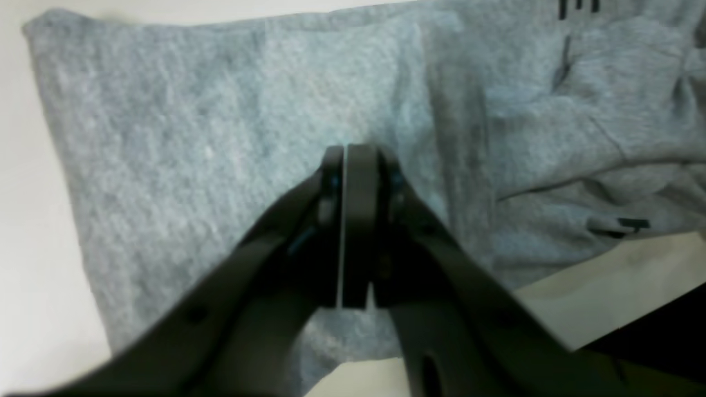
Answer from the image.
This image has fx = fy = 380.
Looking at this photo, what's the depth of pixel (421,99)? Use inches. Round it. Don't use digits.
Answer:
Eight inches.
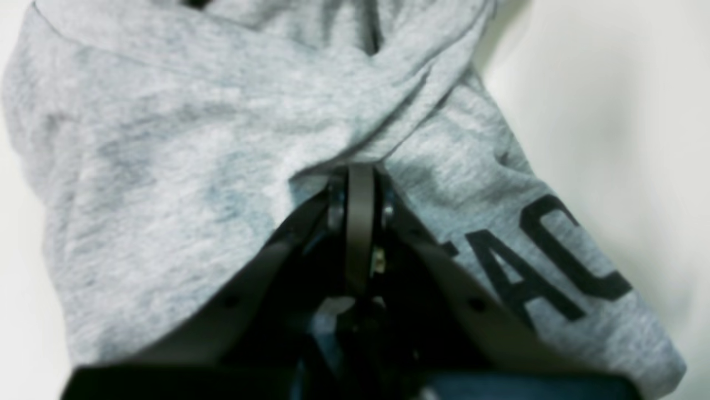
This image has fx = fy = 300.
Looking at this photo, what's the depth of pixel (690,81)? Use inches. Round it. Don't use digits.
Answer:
Five inches.
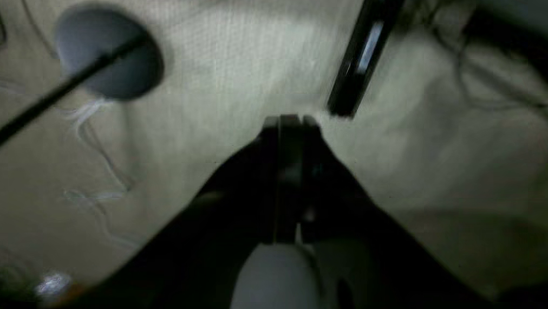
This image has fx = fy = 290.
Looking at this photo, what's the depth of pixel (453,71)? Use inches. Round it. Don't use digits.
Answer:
Nine inches.
